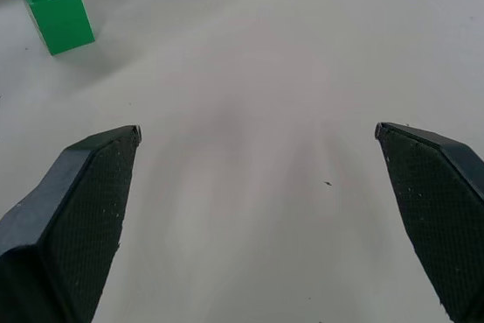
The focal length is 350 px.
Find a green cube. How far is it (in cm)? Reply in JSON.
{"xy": [55, 7], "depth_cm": 23.7}
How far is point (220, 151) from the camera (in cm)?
18.8
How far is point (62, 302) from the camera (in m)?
0.059
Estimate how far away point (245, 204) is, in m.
0.164
